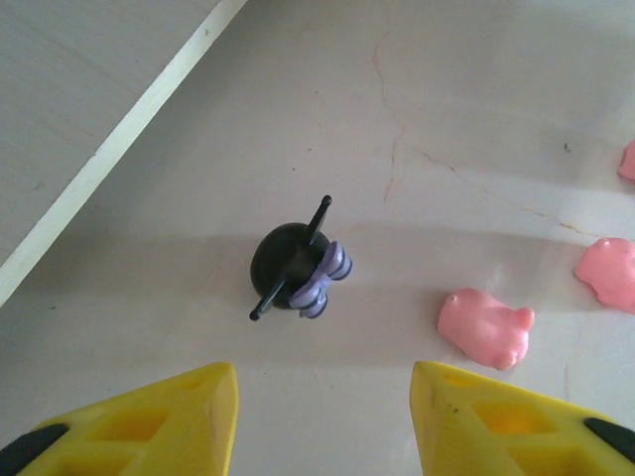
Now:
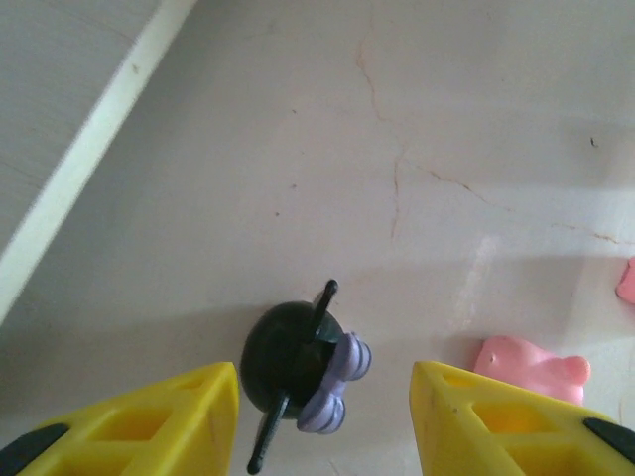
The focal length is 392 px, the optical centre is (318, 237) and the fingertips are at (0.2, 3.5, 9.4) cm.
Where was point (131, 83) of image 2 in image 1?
[202, 42]
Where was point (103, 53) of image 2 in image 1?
[188, 17]
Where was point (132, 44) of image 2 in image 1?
[208, 14]
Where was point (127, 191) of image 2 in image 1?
[180, 137]
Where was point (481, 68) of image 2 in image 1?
[475, 77]
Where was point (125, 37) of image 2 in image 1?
[203, 8]
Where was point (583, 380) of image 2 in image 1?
[527, 325]
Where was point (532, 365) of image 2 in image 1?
[485, 308]
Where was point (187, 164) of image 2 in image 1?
[228, 121]
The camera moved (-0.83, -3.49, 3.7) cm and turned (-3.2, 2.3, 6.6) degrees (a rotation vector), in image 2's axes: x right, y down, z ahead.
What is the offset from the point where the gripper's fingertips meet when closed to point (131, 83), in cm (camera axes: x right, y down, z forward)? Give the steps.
Same point in image 1: (202, 42)
Lens distortion: small
With the camera's turn undone = (202, 42) rotated by (3.2, -2.3, -6.6) degrees = (157, 27)
Parallax in y = 27 − 83 = -56 px
Pixels from centre = 27 − 237 = -210 px
Depth = (focal length × move down − pixels from centre × move ahead) ÷ parallax = (392 × (-3.49) − (-210) × 3.7) ÷ (-56) = (-1368.08 − (-777)) ÷ (-56) = -591.08 ÷ (-56) = 10.6 cm
Right of the camera = (x − centre x) × depth ÷ focal length = (131 − 318) × 10.6 ÷ 392 = -5.1 cm
Down from the camera = (y − centre y) × depth ÷ focal length = (83 − 237) × 10.6 ÷ 392 = -4.2 cm
From the fingertips = (right, down, depth) − fingertips = (-5.1, -4.2, 10.6) − (0.2, 3.5, 9.4) = (-5.3, -7.7, 1.2) cm
Between the fingers? no
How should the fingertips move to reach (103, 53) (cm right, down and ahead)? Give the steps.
Same point in image 1: (188, 17)
Lens distortion: small
With the camera's turn undone = (188, 17) rotated by (3.2, -2.3, -6.6) degrees = (139, 2)
Parallax in y = 2 − 53 = -51 px
Pixels from centre = 2 − 237 = -235 px
Depth = (focal length × move down − pixels from centre × move ahead) ÷ parallax = (392 × (-3.49) − (-235) × 3.7) ÷ (-51) = (-1368.08 − (-869.5)) ÷ (-51) = -498.58 ÷ (-51) = 9.8 cm
Right of the camera = (x − centre x) × depth ÷ focal length = (103 − 318) × 9.8 ÷ 392 = -5.4 cm
Down from the camera = (y − centre y) × depth ÷ focal length = (53 − 237) × 9.8 ÷ 392 = -4.6 cm
From the fingertips = (right, down, depth) − fingertips = (-5.4, -4.6, 9.8) − (0.2, 3.5, 9.4) = (-5.6, -8.1, 0.4) cm
Between the fingers? no
